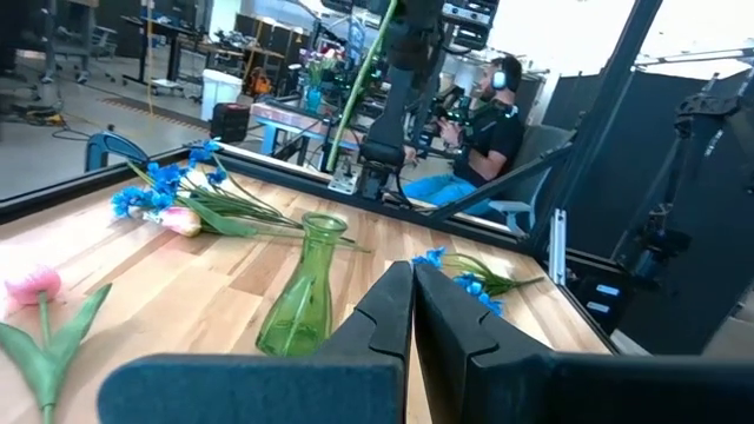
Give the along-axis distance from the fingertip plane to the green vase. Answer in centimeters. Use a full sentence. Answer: In the pointing direction, the distance still to close between the jaws and the green vase is 17.3 centimeters.
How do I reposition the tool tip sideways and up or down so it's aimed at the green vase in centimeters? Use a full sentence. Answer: The end effector points straight at the green vase after shifting 8.0 centimeters to the left and 14.3 centimeters down.
